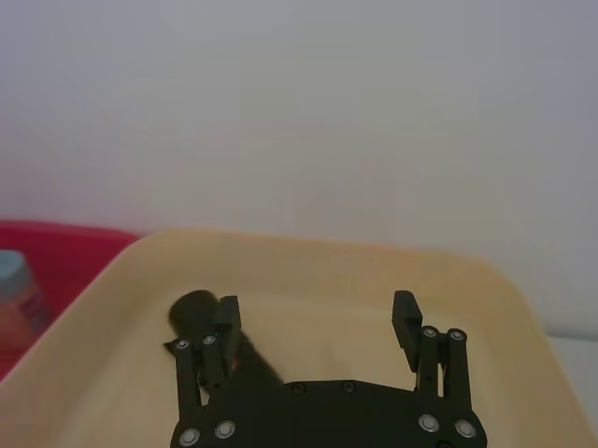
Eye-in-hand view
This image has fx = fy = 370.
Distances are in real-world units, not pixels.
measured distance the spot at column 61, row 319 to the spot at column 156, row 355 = 3.5 inches
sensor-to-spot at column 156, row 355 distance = 13.0 inches
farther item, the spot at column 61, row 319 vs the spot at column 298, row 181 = the spot at column 298, row 181
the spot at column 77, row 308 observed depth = 11.3 inches
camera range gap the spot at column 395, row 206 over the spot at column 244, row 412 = 8.8 inches
